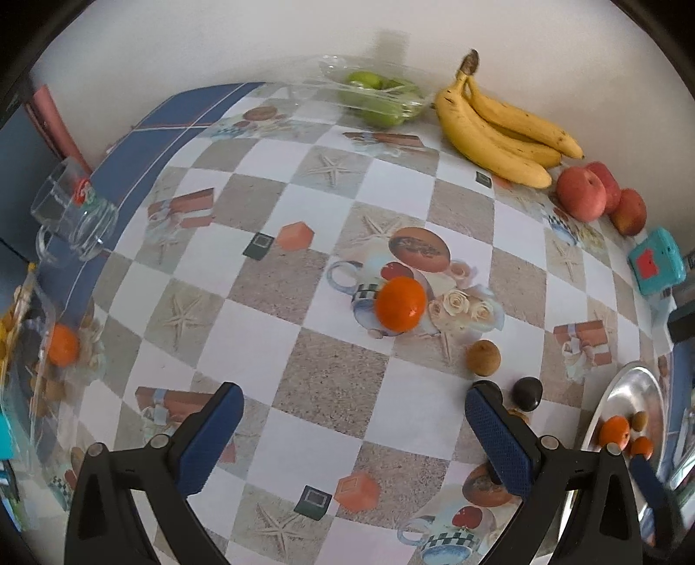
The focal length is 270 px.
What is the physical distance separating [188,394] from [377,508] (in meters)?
0.16

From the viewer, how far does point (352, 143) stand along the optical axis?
0.26 meters

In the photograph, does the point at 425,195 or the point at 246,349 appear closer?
the point at 246,349

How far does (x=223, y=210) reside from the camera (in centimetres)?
22.2

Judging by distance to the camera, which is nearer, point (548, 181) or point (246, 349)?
point (246, 349)

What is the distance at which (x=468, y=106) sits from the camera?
237 mm

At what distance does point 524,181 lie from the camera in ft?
0.77

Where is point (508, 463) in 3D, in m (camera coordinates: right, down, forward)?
(0.052, 0.052, 0.067)

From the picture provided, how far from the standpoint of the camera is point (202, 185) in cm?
23.1

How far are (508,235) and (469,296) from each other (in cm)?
8.7

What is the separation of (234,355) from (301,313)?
5.9cm

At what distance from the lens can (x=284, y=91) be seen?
31.0 centimetres

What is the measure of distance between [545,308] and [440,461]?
0.534 feet

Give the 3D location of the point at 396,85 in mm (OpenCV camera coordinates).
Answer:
(59, -295, 263)

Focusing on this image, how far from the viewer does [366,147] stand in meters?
0.25

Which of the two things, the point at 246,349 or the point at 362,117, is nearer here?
the point at 246,349

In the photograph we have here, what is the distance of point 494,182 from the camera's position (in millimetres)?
247
